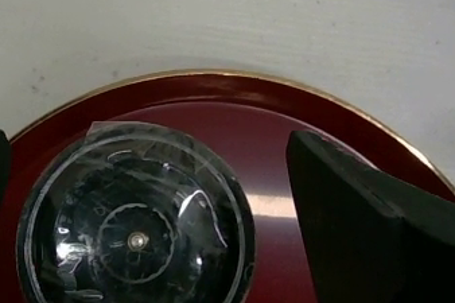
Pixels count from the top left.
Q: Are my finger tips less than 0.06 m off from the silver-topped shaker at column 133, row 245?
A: yep
